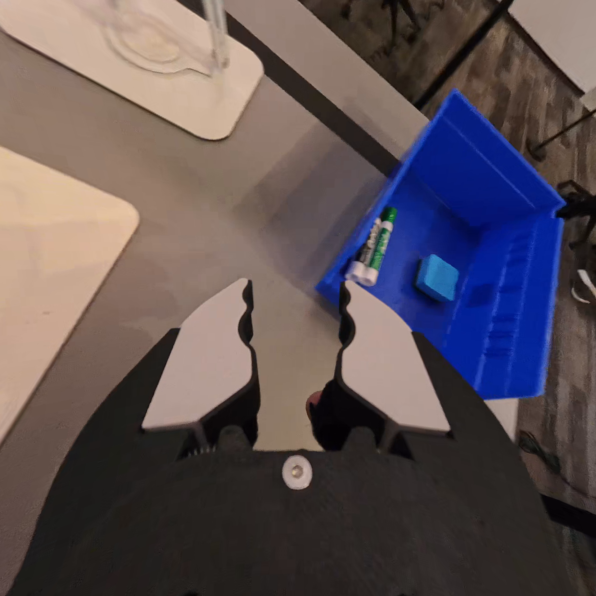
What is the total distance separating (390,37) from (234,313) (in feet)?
9.02

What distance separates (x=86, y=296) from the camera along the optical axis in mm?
205

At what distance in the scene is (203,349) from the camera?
0.271 feet

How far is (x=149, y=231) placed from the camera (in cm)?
23.6

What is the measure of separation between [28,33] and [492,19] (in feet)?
6.18

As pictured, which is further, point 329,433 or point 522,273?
point 522,273

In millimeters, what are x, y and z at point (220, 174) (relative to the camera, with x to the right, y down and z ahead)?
(-86, -137, 277)

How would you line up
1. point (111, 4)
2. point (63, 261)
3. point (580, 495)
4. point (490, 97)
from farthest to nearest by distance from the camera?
point (490, 97) → point (580, 495) → point (111, 4) → point (63, 261)

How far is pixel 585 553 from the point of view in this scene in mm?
1333

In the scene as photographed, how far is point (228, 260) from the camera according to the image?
0.839 ft

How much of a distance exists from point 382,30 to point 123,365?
2749 millimetres

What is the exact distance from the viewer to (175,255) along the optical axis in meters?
0.24

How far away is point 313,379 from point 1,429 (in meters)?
0.23

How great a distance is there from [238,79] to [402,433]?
410 mm

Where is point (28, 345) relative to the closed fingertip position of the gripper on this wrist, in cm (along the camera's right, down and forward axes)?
(-19.9, 4.4, 4.1)

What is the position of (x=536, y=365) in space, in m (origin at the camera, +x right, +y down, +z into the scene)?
(0.222, 0.062, 0.233)

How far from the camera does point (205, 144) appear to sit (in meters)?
0.28

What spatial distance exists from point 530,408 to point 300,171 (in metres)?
1.95

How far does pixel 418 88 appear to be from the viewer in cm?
187.5

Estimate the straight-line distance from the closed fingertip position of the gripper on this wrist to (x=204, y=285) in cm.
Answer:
13.2

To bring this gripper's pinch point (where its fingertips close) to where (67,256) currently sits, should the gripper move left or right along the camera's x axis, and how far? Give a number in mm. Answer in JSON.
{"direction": "left", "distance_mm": 190}

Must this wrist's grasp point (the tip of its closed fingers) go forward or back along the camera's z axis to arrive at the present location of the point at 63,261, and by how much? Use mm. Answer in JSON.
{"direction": "forward", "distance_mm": 61}

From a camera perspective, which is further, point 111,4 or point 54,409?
point 111,4

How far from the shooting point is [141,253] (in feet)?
0.75

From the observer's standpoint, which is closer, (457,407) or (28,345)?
(457,407)

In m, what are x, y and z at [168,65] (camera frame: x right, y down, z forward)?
(-0.144, -0.258, 0.278)

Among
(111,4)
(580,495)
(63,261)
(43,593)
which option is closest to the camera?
(43,593)
